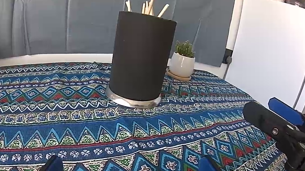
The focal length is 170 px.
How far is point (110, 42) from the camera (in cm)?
59.1
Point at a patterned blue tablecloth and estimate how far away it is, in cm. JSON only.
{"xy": [48, 128], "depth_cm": 21.6}
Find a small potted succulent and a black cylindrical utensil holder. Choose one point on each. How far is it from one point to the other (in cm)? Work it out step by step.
Small potted succulent: at (183, 60), depth ≈ 47.4 cm
Black cylindrical utensil holder: at (141, 60), depth ≈ 27.0 cm
Difference across the image ≈ 15.4 cm
Depth difference = 47.4 − 27.0 = 20.4 cm
Distance = √(difference across the image² + depth difference²) = √(15.4² + 20.4²) = 25.6 cm
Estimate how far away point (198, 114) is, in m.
0.321
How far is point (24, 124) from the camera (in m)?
0.211
